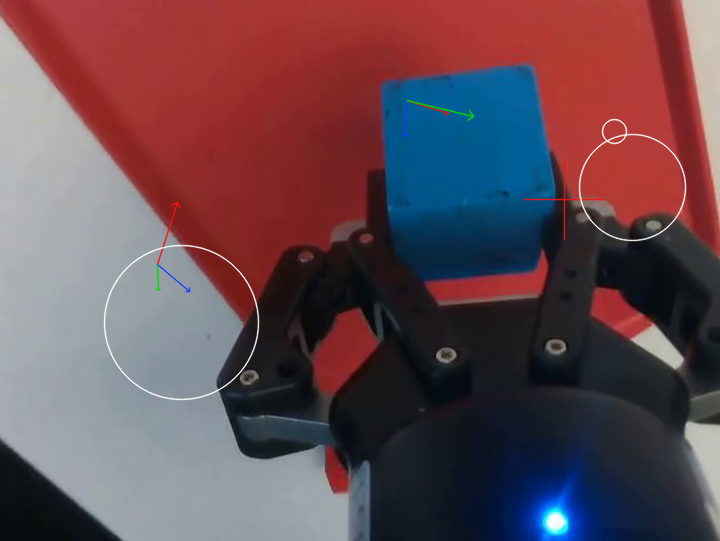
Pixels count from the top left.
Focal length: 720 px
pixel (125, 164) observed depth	0.346 m.
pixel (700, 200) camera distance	0.382 m.
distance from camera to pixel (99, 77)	0.332 m.
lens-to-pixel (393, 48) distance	0.331 m.
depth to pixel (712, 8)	0.326 m.
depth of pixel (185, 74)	0.335 m.
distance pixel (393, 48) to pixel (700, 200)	0.181 m.
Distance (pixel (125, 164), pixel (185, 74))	0.051 m.
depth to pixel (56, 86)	0.317 m.
